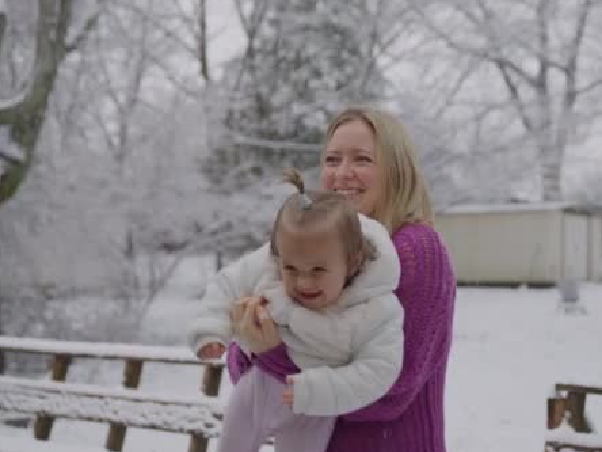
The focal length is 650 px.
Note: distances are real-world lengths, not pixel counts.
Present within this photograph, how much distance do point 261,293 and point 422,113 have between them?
31.8 feet

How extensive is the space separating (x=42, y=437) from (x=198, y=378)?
4.21 metres

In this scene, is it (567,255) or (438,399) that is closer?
(438,399)

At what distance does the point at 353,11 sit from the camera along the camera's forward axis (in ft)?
39.1

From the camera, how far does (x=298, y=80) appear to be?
1221 centimetres

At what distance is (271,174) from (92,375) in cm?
425

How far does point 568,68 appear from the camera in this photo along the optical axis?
11.1 meters

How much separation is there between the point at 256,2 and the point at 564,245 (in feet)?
29.9

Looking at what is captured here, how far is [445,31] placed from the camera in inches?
426

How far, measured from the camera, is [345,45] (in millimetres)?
12410

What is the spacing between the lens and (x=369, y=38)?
11208 mm

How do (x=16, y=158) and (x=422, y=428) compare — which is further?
(x=16, y=158)

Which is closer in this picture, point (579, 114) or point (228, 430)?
point (228, 430)

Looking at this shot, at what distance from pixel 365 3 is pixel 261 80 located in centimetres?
237

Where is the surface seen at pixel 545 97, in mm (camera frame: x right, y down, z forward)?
(4177, -2199, 10942)

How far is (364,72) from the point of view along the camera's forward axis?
35.7 ft

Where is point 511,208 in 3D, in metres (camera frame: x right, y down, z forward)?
(5.05, -0.42, 15.40)

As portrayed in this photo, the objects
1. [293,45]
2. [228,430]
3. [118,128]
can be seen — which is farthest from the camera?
[293,45]

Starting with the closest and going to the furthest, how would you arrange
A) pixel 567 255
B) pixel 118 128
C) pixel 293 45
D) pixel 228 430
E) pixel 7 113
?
pixel 228 430
pixel 7 113
pixel 118 128
pixel 293 45
pixel 567 255

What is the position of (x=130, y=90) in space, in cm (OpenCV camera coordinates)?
(-271, -216, 1049)

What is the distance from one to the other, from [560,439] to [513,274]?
44.6 feet

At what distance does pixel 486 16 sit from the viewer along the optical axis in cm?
1076

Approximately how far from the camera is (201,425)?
3.38 m
